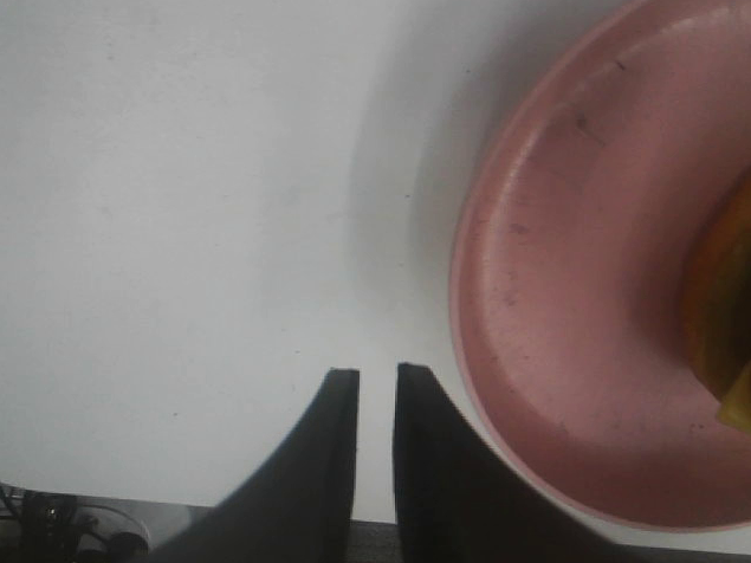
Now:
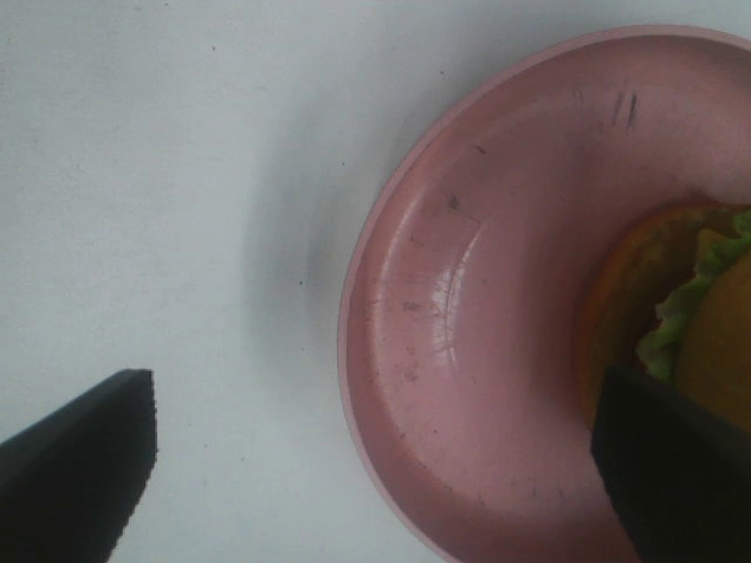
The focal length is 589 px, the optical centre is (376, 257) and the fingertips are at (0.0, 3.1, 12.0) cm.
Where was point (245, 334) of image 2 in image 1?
[346, 244]
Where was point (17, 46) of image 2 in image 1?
out of view
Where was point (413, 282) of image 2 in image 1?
[525, 204]
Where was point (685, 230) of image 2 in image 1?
out of view
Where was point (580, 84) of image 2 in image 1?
[739, 1]
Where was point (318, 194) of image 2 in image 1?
[437, 103]
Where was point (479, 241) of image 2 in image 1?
[602, 166]
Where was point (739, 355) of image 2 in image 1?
out of view
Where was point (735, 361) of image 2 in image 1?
out of view
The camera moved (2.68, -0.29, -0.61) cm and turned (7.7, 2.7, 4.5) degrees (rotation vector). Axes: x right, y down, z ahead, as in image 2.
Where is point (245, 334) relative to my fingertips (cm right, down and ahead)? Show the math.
Same point in image 1: (346, 244)
Lens distortion: small
With the camera's turn undone = (346, 244) rotated by (-7.7, -2.7, -4.5) degrees = (320, 327)
Disparity in x = 320 − 245 = 75 px
Pixels from centre = 320 − 376 = -56 px
Depth = (focal length × move right − pixels from centre × move ahead) ÷ disparity = (589 × 2.68 − (-56) × (-0.61)) ÷ 75 = (1578.52 − 34.16) ÷ 75 = 1544.36 ÷ 75 = 20.6 cm
Right of the camera = (x − centre x) × depth ÷ focal length = (245 − 376) × 20.6 ÷ 589 = -4.6 cm
Down from the camera = (y − centre y) × depth ÷ focal length = (334 − 257) × 20.6 ÷ 589 = 2.7 cm
Offset = (right, down, depth) − fingertips = (-4.6, 2.7, 20.6) − (0.0, 3.1, 12.0) = (-4.6, -0.4, 8.6) cm
Is that point where the fingertips would close? no
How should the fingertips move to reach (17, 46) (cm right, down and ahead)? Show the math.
Same point in image 1: out of view, so can't triangulate
Estimated depth ≈ 17.5 cm
Right of the camera ≈ -10.5 cm
Down from the camera ≈ -6.2 cm
Offset = (right, down, depth) − fingertips = (-10.5, -6.2, 17.5) − (0.0, 3.1, 12.0) = (-10.5, -9.3, 5.5) cm
Is that point where the fingertips would close? no
